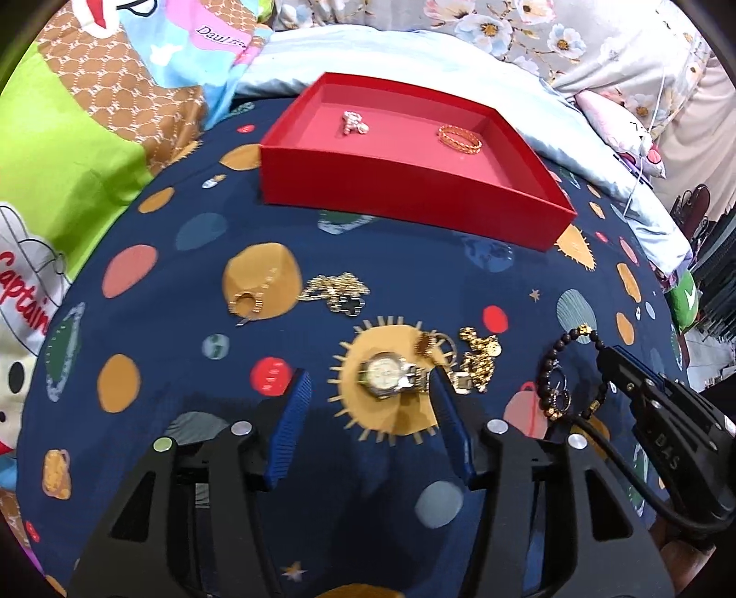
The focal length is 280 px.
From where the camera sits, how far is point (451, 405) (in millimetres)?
87

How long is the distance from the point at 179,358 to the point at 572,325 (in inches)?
10.39

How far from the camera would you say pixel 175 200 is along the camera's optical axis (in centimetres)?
18.3

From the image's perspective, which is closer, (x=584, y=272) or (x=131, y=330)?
(x=131, y=330)

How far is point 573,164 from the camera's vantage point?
34.3 centimetres

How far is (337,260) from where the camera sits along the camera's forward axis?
0.171 metres

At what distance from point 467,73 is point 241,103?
0.542 m

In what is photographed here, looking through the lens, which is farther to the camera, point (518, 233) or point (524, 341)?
point (518, 233)

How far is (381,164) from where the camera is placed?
15.9 cm

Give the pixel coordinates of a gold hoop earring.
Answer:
(245, 303)

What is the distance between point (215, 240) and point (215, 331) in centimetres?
6.7

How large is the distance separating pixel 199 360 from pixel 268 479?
0.087 m

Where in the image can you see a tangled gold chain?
[335,292]

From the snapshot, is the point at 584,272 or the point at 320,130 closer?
the point at 584,272

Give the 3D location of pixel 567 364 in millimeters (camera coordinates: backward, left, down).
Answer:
(-159, -140, 46)

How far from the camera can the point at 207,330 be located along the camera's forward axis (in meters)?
0.135

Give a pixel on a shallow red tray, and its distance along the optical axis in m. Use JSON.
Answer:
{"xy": [405, 183], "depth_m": 0.170}

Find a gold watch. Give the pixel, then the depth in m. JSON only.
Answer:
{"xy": [391, 377], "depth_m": 0.132}

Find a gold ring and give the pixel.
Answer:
(425, 344)

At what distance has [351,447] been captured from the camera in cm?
11.8

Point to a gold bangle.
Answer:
(460, 136)

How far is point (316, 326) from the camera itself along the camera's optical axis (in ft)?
0.485

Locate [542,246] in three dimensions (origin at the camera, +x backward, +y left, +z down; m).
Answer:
(-0.205, -0.148, -0.044)
